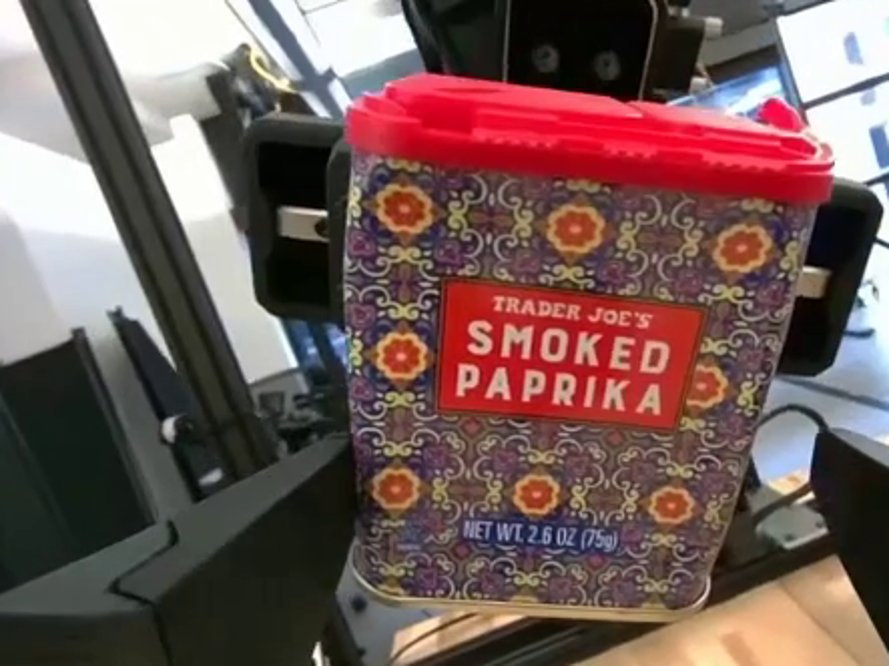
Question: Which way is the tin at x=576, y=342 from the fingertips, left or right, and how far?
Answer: Something like 0.6 centimeters to the left.

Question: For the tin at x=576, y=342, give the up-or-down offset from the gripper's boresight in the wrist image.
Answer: 2.7 centimeters up relative to the gripper axis.

